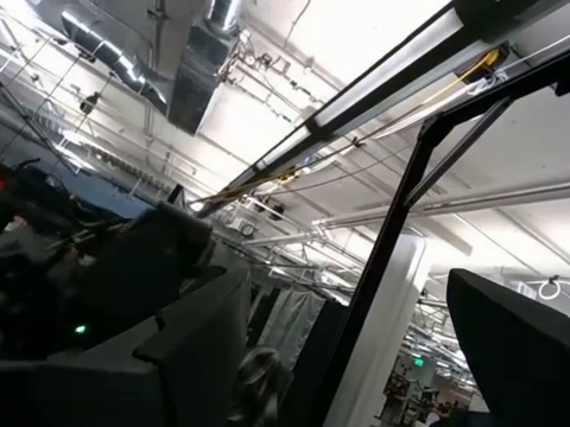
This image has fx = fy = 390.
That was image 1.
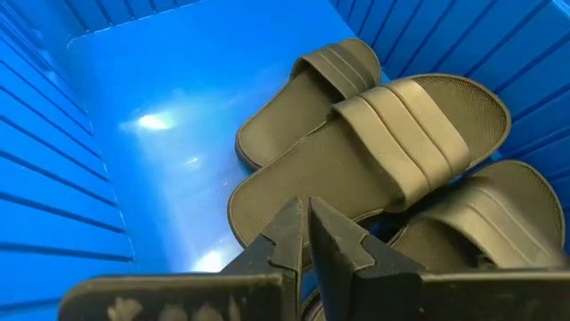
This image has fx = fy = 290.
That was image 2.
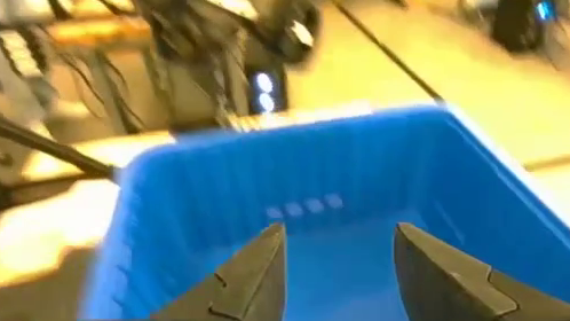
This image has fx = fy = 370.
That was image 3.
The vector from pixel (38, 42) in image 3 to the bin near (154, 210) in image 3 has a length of 1.56 m.
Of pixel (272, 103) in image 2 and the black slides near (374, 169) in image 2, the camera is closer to the black slides near (374, 169) in image 2.
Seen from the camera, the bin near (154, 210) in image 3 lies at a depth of 0.47 m.
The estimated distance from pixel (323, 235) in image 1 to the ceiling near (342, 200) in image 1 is 0.77 m.
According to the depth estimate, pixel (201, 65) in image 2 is 0.40 m from the camera.
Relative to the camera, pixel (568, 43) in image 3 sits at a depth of 3.05 m.
